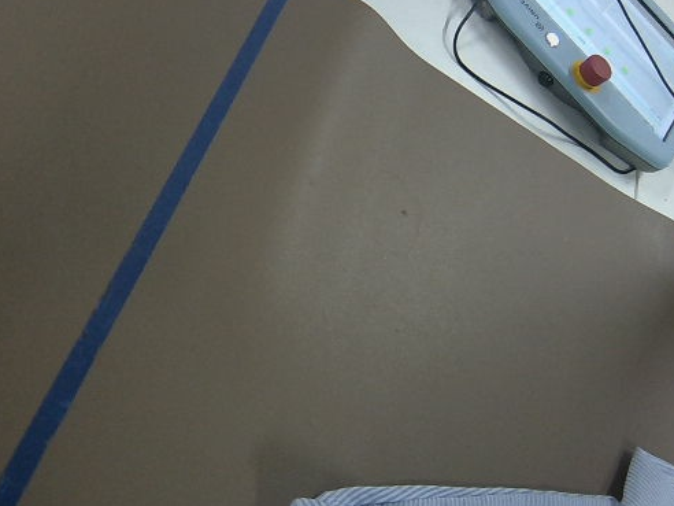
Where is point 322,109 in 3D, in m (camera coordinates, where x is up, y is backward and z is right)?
(0.084, -0.367, -0.008)

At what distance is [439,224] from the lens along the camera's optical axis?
0.380 meters

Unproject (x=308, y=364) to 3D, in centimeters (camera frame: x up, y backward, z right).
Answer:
(-5.4, -31.2, -1.4)

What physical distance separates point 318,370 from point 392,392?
1.68 inches

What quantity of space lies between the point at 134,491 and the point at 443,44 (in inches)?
19.07

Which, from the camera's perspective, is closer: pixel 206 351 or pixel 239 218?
pixel 206 351

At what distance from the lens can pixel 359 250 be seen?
1.141ft

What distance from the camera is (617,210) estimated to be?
1.515 feet

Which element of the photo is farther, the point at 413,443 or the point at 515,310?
the point at 515,310

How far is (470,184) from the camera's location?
40.3cm

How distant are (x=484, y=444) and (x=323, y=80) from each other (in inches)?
8.81

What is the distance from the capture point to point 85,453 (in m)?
0.254

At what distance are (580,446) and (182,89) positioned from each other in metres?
0.299

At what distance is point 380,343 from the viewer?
13.17 inches

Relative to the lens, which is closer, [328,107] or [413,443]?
[413,443]

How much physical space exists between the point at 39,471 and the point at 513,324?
26.1 centimetres

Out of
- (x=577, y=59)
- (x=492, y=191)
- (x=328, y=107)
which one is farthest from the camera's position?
(x=577, y=59)

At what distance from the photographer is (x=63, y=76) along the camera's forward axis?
0.301 metres

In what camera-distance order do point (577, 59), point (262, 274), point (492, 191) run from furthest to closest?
point (577, 59)
point (492, 191)
point (262, 274)

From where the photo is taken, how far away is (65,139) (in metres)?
0.291

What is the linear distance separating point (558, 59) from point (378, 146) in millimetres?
331

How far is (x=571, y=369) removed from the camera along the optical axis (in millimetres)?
392

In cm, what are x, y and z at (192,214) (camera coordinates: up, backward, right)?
(1.9, -30.8, -7.0)
